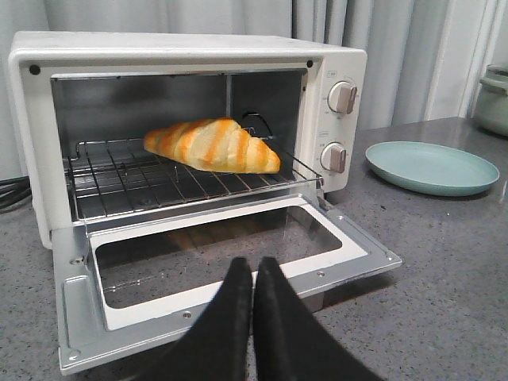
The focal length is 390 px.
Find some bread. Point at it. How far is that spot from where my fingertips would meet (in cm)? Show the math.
Where the fingertips would meet: at (253, 286), depth ≈ 11.6 cm
Bread: at (207, 144), depth ≈ 41.0 cm
Ahead = object depth - fingertip depth = 41.0 - 11.6 = 29.4 cm
Right of the fingertips ≈ -4.9 cm
Down from the fingertips ≈ -6.4 cm
Straight-line distance = √(ahead² + right² + down²) = √(29.4² + (-4.9)² + (-6.4)²) = 30.5 cm
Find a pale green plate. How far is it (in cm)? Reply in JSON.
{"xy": [427, 168], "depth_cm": 65.9}
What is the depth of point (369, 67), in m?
0.87
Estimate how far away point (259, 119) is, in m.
0.56
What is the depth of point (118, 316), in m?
0.29
